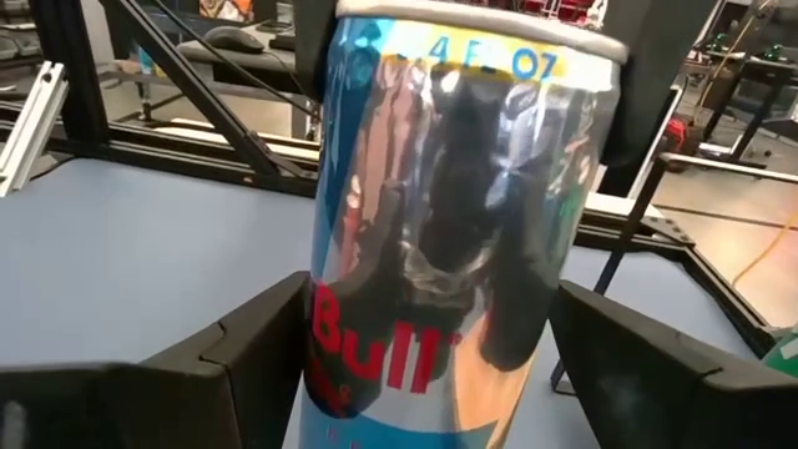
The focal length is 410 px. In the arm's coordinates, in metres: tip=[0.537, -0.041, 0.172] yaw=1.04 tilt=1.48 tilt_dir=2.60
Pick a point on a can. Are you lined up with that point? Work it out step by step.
Can: at (471, 92)
Where the gripper would land if lowered straight down: below the picture
Gap right in the picture ≈ -0.009 m
Gap up in the picture ≈ -0.028 m, after correcting for the viewing angle (in raw pixels, the point is above the landing spot)
Picture right, in the arm's axes = (cos(yaw), sin(yaw)) = (cos(1.04), sin(1.04)) = (0.506, 0.862)
Picture up, in the arm's axes = (-sin(yaw), cos(yaw)) = (-0.862, 0.506)
Move = gap right * picture right + gap up * picture up = -0.009 * (0.506, 0.862) + (-0.028) * (-0.862, 0.506) = (0.020, -0.022) m
New position = tip + move = (0.537, -0.041) + (0.020, -0.022) = (0.557, -0.063) m
Length of the move = sqrt(0.020^2 + (-0.022)^2) = 0.030 m
Lined up (within 0.02 m)? 0.030 >= 0.02, so no
